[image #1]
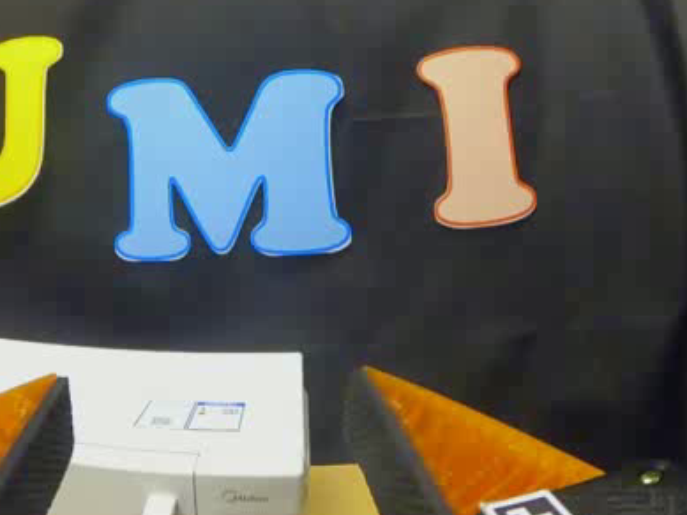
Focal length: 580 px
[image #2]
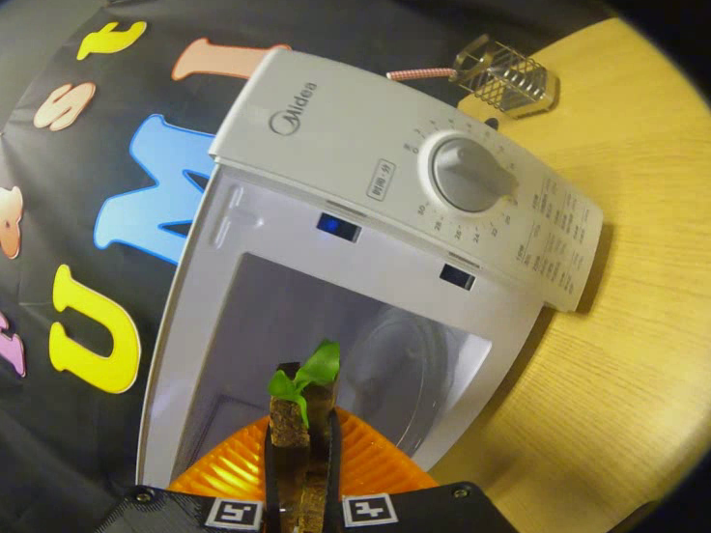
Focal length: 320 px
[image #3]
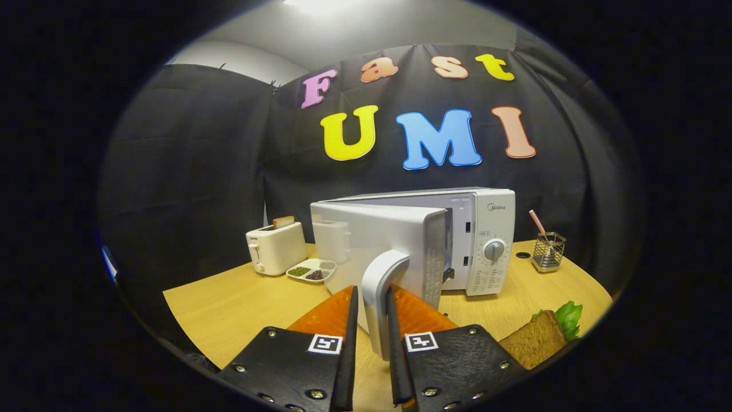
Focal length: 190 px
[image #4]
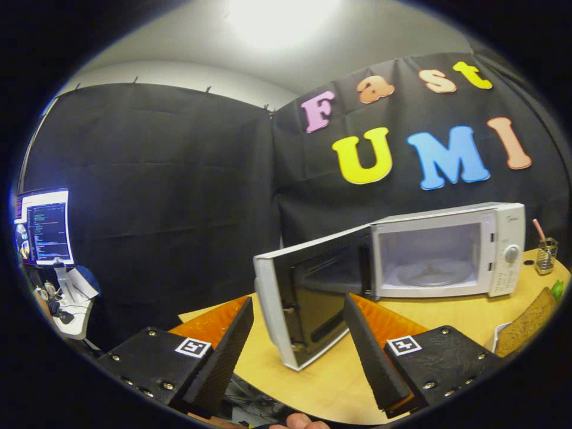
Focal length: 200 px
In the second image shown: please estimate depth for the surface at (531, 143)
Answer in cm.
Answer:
The depth of the surface at (531, 143) is 30.9 centimeters.
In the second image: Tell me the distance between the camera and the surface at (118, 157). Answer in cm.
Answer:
The distance from the camera to the surface at (118, 157) is 50.5 centimeters.
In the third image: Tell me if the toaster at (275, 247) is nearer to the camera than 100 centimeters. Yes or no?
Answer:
Yes
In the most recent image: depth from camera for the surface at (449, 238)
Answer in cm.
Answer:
The surface at (449, 238) sits 41.8 centimeters from the camera.
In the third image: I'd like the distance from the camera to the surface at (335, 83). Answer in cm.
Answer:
The surface at (335, 83) sits 82.2 centimeters from the camera.
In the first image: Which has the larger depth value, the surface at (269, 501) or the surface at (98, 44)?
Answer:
Between the surface at (98, 44) and the surface at (269, 501), the one that lies farther from the camera is the surface at (98, 44).
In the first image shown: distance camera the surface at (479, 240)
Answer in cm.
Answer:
The camera is separated from the surface at (479, 240) by 80.1 centimeters.
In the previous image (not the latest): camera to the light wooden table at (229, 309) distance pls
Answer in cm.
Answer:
Along the camera's viewing axis, the light wooden table at (229, 309) is 28.8 centimeters out.
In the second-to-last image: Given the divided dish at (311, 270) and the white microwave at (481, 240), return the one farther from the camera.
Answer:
Of the divided dish at (311, 270) and the white microwave at (481, 240), the one sitting further away is the divided dish.
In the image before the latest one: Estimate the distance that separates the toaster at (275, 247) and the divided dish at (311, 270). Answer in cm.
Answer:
distance from the toaster at (275, 247) to the divided dish at (311, 270) is roughly 14.0 centimeters
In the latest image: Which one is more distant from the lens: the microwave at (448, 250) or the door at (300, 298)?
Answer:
Comparing how far the microwave at (448, 250) and the door at (300, 298) are from the camera, the farther is the microwave.
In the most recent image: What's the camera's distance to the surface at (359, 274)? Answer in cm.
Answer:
Measured from the camera, the surface at (359, 274) is 40.4 centimeters away.
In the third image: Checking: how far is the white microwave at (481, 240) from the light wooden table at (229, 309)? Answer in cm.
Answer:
A string stretched from the white microwave at (481, 240) to the light wooden table at (229, 309) would measure 56.6 centimeters.
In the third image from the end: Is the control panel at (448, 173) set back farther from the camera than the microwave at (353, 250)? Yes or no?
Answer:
No
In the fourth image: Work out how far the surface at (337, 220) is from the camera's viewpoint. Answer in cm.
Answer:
The distance from the camera to the surface at (337, 220) comes out to 100.0 centimeters.
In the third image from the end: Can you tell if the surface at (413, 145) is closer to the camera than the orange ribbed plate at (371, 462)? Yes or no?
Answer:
No
